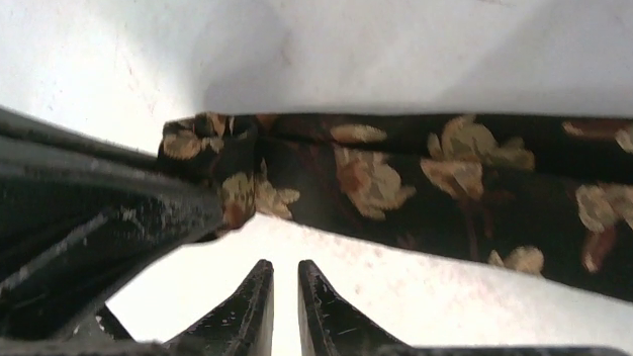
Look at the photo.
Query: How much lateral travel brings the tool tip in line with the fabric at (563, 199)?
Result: About 78 millimeters right.
